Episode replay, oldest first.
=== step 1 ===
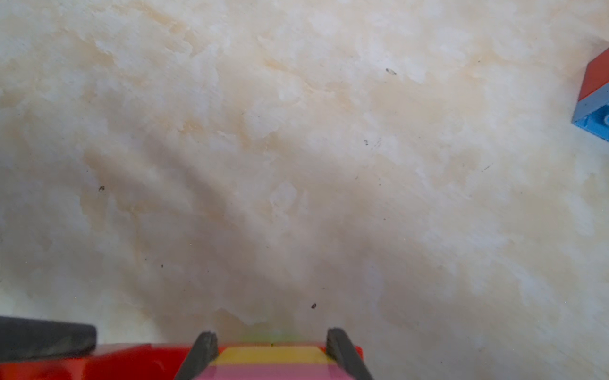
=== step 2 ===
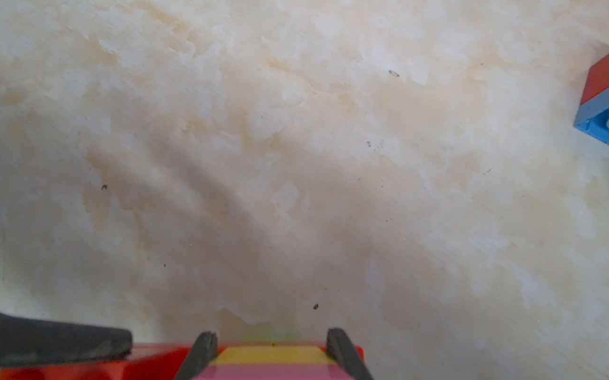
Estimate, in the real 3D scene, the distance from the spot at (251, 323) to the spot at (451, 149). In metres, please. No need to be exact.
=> 0.16
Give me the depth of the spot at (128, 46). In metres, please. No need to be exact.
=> 0.21
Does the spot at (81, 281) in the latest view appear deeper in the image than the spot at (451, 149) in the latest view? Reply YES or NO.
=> NO
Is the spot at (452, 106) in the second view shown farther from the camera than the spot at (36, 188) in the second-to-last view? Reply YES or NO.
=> YES
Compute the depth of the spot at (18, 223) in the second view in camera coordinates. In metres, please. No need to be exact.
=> 0.17
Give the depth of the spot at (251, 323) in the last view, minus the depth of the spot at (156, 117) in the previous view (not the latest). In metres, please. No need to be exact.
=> -0.03
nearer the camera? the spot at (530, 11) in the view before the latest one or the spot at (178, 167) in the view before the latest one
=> spot at (178, 167) in the view before the latest one
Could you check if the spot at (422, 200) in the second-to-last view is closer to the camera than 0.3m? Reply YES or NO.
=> YES
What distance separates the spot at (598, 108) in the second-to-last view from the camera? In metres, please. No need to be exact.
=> 0.22
